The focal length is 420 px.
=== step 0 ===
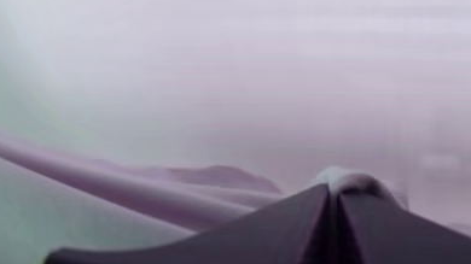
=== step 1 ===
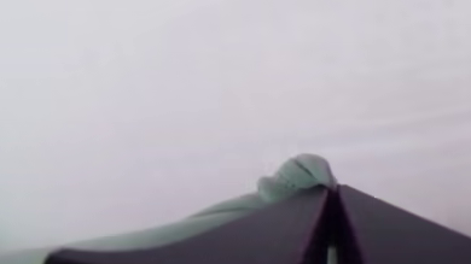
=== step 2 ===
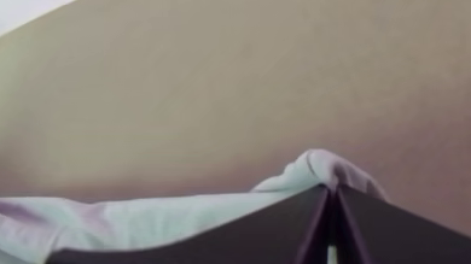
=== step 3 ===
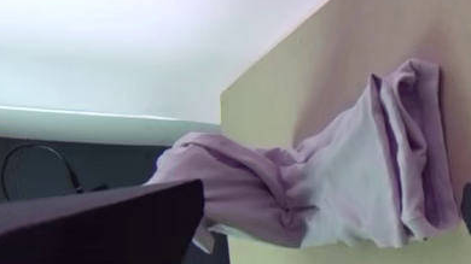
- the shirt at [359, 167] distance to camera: 18 in.
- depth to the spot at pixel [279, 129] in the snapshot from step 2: 11 in.
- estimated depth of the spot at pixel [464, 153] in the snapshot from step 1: 14 in.
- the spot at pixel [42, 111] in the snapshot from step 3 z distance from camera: 52 in.
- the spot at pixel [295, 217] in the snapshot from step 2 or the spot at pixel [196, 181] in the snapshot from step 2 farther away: The spot at pixel [196, 181] in the snapshot from step 2.
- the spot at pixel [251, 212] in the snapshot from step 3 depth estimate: 22 in.
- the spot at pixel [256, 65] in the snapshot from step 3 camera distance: 33 in.
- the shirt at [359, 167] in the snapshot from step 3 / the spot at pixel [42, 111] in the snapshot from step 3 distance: 47 in.
